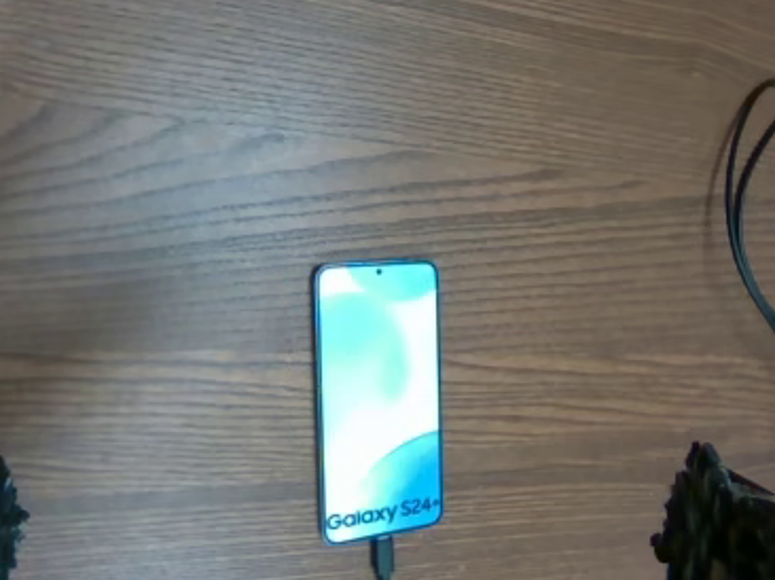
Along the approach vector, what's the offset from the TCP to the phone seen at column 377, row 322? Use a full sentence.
The fingertips would come level with the phone after a forward move of 10.4 inches.
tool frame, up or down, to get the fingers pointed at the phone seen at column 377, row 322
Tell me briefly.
You'd move down.
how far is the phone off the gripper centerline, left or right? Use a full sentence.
In the left-right direction, the phone is displaced from the claw by 0.6 inches to the right.
